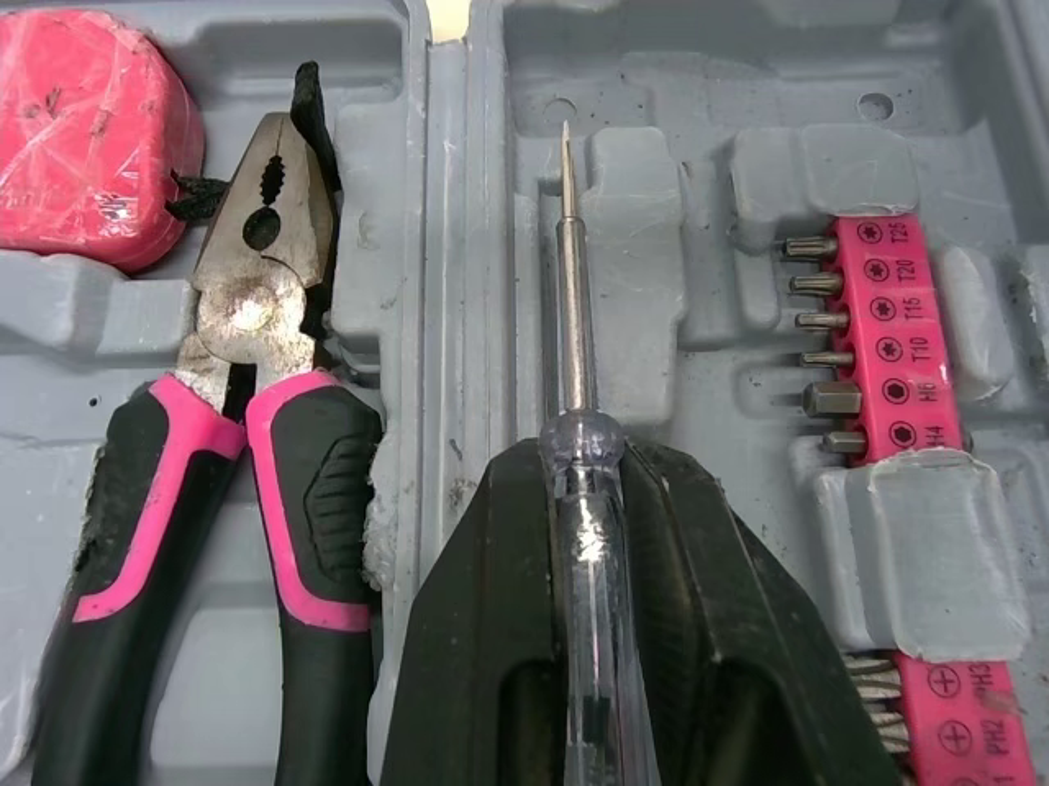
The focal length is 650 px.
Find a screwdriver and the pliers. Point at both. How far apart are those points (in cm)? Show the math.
Screwdriver: pixel (581, 442), depth ≈ 9.2 cm
Pliers: pixel (176, 438), depth ≈ 10.8 cm
Offset across the image ≈ 6.7 cm
Depth offset = 10.8 - 9.2 = 1.6 cm
Straight-line distance = √(offset across the image² + depth offset²) = √(6.7² + 1.6²) = 6.9 cm
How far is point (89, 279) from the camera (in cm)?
12.3
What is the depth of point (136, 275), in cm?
13.3
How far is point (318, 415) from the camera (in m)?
0.109
